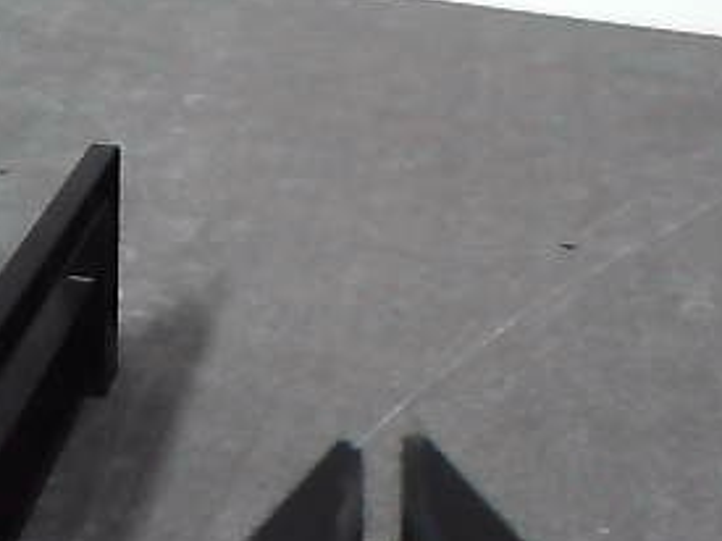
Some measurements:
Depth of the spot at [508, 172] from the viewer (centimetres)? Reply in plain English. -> Estimated at 52.1 cm.
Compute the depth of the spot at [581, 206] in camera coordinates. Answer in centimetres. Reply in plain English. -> The camera is 50.1 cm from the spot at [581, 206].
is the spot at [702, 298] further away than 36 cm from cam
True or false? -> true
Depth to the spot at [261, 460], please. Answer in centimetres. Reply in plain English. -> It's about 34.1 cm away.
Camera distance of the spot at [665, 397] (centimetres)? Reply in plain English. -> 38.8 cm or so.
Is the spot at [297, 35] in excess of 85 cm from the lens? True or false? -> false
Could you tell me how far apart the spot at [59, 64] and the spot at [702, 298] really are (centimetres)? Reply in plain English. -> About 31.7 cm, straight-line.
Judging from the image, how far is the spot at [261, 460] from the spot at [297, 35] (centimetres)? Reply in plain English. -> About 34.9 cm.
